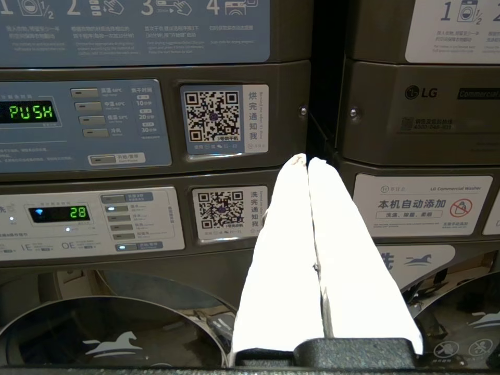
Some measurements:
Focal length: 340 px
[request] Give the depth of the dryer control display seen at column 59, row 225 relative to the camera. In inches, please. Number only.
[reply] 18
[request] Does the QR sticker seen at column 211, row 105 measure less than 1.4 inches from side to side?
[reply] no
